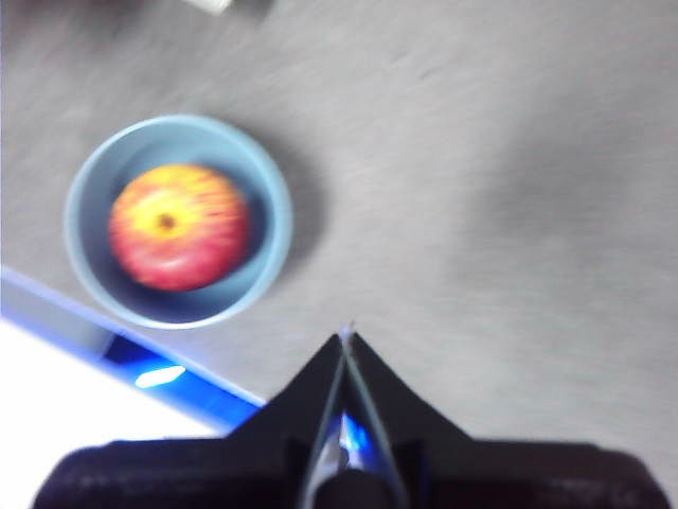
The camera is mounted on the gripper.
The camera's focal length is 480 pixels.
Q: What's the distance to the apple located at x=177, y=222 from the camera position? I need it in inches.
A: 10in
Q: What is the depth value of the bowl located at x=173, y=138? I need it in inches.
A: 11in
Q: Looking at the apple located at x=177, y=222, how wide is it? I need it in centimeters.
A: 8cm
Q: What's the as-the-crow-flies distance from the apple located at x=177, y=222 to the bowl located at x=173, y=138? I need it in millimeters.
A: 62mm
